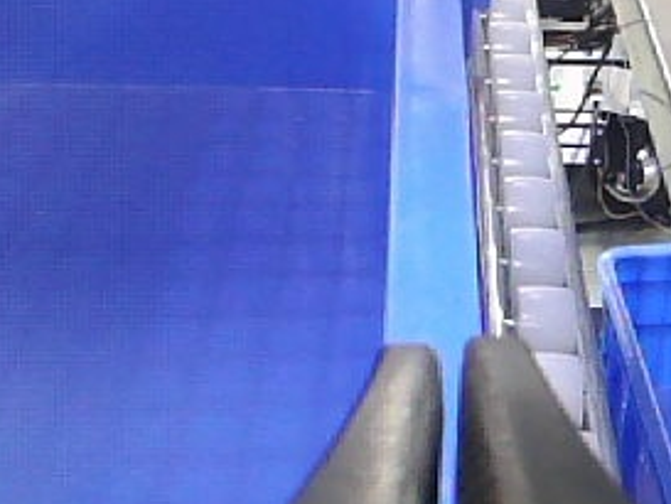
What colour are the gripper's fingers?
The gripper's fingers are dark grey to black.

how far between point (15, 3) and the roller track near (522, 124)
approximately 232 millimetres

For this image, determine the depth of point (165, 478).
approximately 384 millimetres

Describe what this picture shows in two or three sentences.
A large blue surface with a lighter blue strip along its edge fills the left and middle of the view, and two dark gripper fingers reach in from the bottom. To the right is a line of pale rollers, with part of a blue bin beside it. Some cables and equipment are visible in the upper right corner.

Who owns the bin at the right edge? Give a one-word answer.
Unknown

